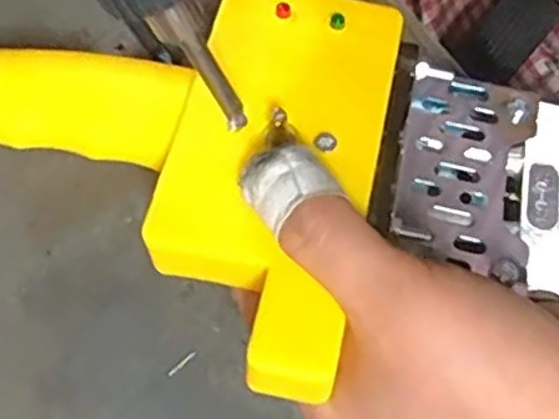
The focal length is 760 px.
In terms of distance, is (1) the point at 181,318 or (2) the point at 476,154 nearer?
(2) the point at 476,154

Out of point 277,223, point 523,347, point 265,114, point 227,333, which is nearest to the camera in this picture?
point 523,347

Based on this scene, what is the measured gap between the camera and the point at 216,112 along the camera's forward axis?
22.6 cm

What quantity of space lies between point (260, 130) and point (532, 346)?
0.098 metres

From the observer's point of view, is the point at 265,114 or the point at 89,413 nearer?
the point at 265,114

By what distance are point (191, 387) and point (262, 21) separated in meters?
0.123

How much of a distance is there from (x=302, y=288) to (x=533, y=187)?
8.7 centimetres

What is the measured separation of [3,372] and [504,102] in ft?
0.633

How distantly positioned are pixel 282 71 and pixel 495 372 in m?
0.112

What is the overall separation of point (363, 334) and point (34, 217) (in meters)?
0.146

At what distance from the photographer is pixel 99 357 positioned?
0.268 m

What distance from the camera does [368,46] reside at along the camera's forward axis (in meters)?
0.238

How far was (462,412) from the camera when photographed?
17.7cm

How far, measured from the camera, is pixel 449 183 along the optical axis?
9.17 inches

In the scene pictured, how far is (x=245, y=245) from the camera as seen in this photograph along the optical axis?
0.673ft

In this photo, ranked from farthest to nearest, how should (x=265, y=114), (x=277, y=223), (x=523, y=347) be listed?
(x=265, y=114) > (x=277, y=223) > (x=523, y=347)

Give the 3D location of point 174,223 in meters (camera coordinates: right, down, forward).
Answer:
(-0.028, 0.004, 0.211)

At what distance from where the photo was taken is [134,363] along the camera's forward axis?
0.265 m

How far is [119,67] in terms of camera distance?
0.809 feet

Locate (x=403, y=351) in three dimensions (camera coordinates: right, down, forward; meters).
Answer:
(0.030, 0.034, 0.180)

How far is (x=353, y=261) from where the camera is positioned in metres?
0.185

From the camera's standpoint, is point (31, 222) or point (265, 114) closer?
point (265, 114)

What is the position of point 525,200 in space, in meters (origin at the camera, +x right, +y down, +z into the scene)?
(0.078, -0.003, 0.232)
